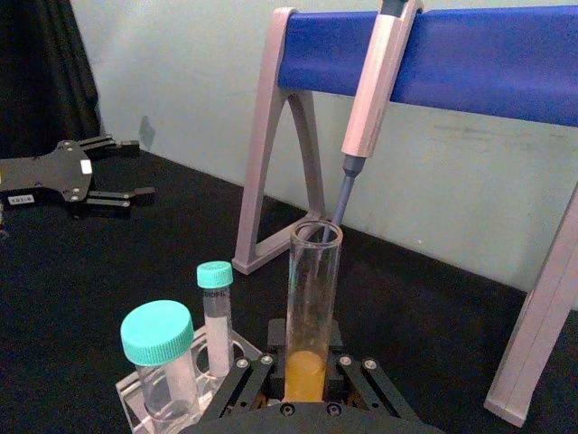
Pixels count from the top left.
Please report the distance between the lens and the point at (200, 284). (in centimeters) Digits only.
21.1
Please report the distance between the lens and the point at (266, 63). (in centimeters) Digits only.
35.0
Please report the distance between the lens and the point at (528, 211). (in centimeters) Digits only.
36.1
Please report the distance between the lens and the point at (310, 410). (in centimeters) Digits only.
9.9
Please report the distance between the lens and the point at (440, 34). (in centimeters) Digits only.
25.3
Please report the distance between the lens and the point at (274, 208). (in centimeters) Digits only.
56.3
